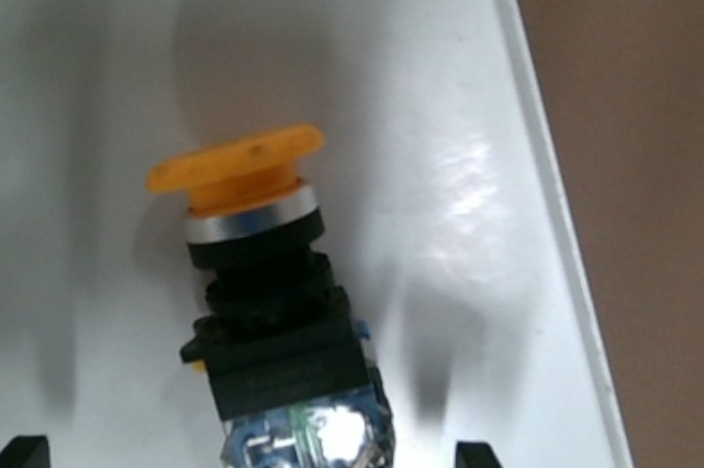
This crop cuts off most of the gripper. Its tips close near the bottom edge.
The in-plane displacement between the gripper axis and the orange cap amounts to 0.1 inches to the left and 2.7 inches up.
